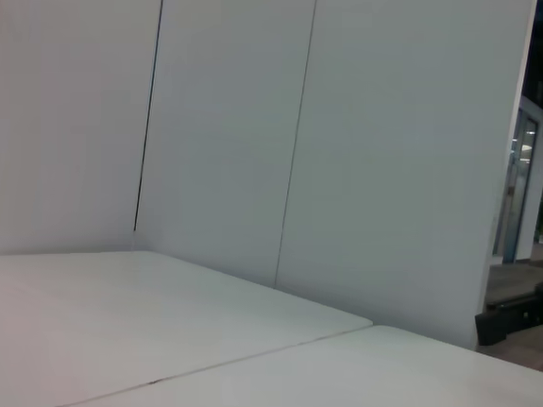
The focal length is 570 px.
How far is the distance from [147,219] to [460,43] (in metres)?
0.744

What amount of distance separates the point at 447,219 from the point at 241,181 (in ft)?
1.408

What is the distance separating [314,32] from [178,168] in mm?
412

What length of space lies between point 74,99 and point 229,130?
0.303 metres

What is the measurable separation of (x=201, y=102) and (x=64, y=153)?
0.301 meters

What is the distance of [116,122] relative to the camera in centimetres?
118.5

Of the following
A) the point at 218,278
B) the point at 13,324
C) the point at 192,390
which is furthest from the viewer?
the point at 218,278

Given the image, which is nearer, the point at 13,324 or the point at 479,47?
the point at 13,324

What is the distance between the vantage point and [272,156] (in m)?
1.137

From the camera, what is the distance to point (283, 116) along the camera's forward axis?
1.127 metres

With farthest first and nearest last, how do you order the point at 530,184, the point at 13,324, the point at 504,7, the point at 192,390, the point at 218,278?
the point at 530,184
the point at 218,278
the point at 504,7
the point at 13,324
the point at 192,390

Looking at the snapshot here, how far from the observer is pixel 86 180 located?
1.147 meters

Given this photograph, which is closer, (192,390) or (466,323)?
(192,390)

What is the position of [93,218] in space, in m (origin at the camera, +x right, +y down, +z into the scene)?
(-0.361, 0.031, 1.172)

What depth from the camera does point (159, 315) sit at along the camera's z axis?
784 mm

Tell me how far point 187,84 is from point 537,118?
4225 millimetres

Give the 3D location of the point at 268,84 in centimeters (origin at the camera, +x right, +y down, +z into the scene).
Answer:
(-0.6, -23.6, 114.6)

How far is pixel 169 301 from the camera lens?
86.8cm

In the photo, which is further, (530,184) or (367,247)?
(530,184)

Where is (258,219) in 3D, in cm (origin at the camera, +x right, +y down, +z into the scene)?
(-2.6, 3.2, 114.7)

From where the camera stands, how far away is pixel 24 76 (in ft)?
3.332

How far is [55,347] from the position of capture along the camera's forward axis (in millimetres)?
611

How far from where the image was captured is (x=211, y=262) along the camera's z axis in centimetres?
120.4
